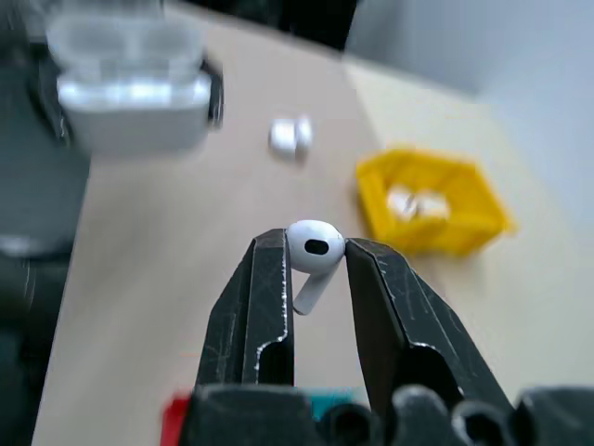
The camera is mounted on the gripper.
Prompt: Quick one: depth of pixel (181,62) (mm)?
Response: I'd estimate 129 mm.

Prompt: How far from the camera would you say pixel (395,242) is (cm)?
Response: Its depth is about 39.8 cm.

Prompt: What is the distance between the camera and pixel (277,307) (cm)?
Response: 6.3 cm from the camera.

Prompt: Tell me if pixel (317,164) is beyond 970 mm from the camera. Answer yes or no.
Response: no

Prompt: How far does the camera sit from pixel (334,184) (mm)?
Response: Its depth is about 454 mm.

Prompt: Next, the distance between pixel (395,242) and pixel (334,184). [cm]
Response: Approximately 10.7 cm.

